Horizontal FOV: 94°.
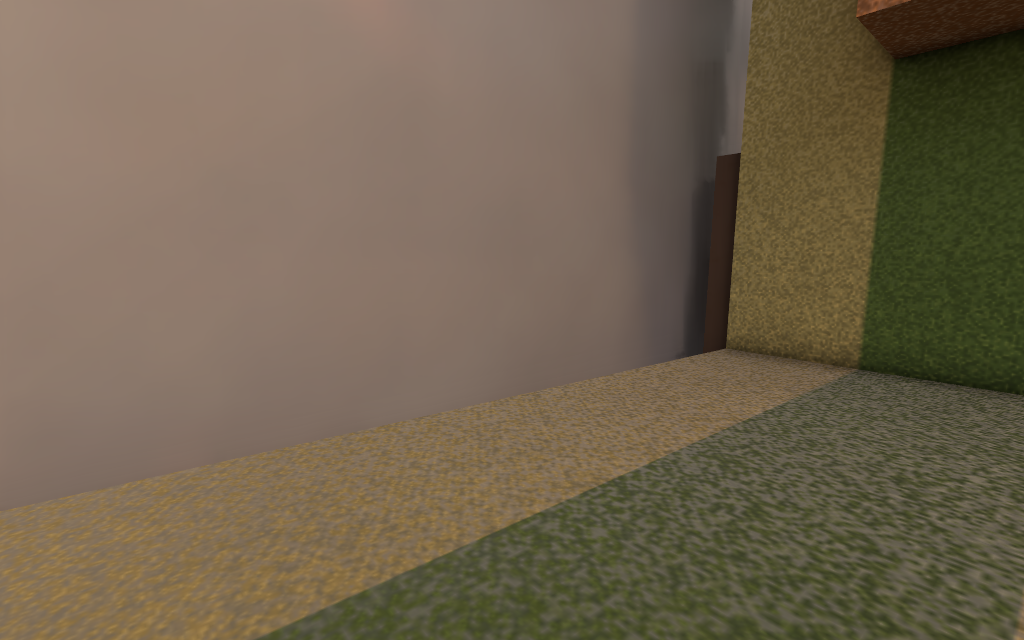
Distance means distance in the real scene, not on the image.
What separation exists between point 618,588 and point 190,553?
0.499ft

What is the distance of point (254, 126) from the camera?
321 mm

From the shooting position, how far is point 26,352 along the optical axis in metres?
0.263

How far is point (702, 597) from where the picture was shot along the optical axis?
15.5 centimetres

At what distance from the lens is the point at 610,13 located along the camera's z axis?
529 millimetres

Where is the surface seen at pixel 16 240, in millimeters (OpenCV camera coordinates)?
(-264, -42, 256)

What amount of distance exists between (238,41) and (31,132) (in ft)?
0.410

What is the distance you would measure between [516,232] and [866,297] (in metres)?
0.359

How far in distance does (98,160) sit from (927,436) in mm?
526

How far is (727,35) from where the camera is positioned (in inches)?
27.15

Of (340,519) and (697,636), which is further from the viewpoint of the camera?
(340,519)

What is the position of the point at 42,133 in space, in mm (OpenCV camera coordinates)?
(-252, -100, 258)

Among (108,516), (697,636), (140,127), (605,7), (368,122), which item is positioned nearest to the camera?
(697,636)

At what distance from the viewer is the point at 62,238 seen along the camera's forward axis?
26.7cm

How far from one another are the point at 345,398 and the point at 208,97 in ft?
0.740

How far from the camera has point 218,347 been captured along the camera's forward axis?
1.055ft

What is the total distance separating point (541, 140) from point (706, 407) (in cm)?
30.0

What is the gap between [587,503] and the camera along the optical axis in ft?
0.702

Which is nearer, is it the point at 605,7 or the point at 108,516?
the point at 108,516

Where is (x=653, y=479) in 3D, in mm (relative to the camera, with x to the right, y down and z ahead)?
(70, 79, 238)

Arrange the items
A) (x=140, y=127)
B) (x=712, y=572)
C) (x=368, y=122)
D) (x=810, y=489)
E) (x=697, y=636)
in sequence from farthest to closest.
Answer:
(x=368, y=122) → (x=140, y=127) → (x=810, y=489) → (x=712, y=572) → (x=697, y=636)

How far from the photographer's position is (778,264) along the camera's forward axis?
546 millimetres
